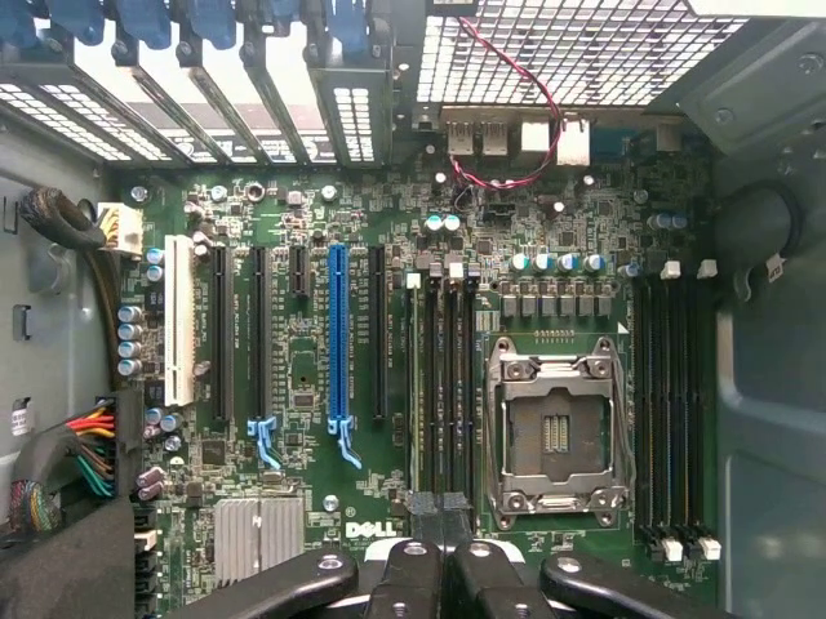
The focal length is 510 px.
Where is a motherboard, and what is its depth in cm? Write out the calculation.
Location: (368, 344)
Opposite edges: (140, 383), (711, 373)
Size in pixels = √((711 - 140)² + (383 - 373)²) = 571 px
Actual size ≈ 31.0 cm
Depth = focal length · actual size / size in pixels = 510 · 31.0 / 571 = 27.7 cm
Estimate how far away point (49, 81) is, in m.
0.173
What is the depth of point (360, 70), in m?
0.166
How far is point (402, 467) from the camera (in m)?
0.273
